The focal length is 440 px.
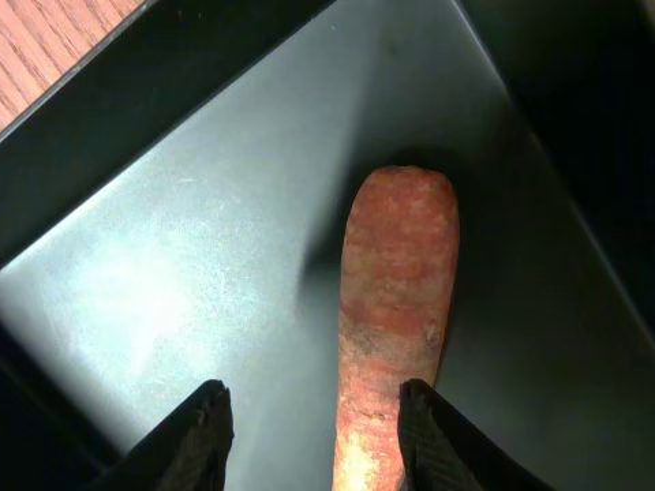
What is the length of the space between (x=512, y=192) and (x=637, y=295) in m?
0.044

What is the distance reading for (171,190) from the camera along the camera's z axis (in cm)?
12.1

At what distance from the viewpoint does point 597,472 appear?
0.459 ft

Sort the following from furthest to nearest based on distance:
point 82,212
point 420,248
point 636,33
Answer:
1. point 82,212
2. point 420,248
3. point 636,33

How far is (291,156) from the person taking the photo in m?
0.117

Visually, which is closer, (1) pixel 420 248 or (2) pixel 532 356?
(1) pixel 420 248

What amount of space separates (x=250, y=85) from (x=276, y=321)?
0.066 metres

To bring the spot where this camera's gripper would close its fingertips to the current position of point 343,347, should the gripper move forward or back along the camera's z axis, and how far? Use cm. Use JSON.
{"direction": "forward", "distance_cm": 1.8}

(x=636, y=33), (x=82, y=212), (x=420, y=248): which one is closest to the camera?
(x=636, y=33)

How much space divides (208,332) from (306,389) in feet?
0.114

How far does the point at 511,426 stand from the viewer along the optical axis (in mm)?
136

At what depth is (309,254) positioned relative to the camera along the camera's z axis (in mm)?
124

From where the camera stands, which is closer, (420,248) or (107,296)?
(420,248)

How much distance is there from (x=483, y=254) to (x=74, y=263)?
4.64 inches

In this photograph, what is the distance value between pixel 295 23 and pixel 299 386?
10.2 centimetres

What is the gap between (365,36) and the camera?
10.9cm

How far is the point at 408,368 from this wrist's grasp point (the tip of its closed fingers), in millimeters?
26

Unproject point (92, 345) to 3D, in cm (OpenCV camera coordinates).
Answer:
(-7.4, 3.2, 13.5)

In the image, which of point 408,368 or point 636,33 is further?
point 408,368

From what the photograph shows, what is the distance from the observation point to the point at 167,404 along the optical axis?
140 millimetres

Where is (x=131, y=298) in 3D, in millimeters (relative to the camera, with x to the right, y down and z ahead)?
(-59, 16, 130)

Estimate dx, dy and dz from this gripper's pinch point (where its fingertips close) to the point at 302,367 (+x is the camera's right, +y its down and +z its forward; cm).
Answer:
(-0.3, 0.3, 3.9)

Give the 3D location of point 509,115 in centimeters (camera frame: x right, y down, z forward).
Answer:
(4.5, -3.3, 11.3)

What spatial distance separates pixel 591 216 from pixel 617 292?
0.081 ft

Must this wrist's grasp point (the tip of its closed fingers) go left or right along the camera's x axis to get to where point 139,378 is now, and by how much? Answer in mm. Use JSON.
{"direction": "left", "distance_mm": 55}

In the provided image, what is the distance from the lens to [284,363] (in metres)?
0.134

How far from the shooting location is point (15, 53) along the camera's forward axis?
4.42 inches
